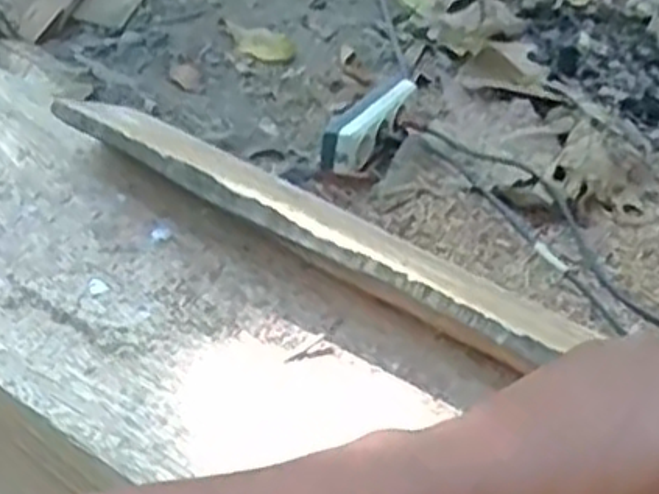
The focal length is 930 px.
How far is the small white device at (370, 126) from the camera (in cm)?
112.8
